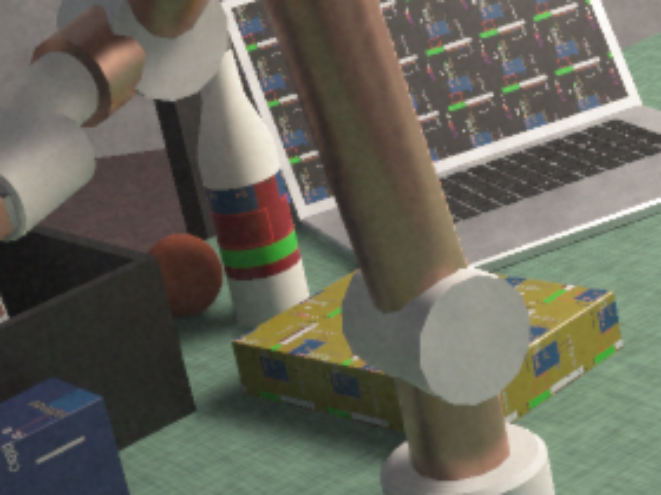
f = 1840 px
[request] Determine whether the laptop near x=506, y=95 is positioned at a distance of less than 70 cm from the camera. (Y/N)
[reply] N
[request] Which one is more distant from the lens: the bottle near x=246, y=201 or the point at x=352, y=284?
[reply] That's the bottle near x=246, y=201.
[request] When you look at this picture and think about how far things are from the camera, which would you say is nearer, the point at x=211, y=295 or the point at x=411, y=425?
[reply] The point at x=411, y=425 sits closer.
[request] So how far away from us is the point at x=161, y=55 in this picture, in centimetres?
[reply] Looks like 104.0 cm.
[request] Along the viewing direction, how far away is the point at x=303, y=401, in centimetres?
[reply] About 126.4 cm.
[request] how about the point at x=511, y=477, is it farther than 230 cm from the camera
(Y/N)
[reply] N
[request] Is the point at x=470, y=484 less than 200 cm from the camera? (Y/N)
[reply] Y
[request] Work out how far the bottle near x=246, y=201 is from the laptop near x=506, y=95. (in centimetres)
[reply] It comes to 37.5 cm.
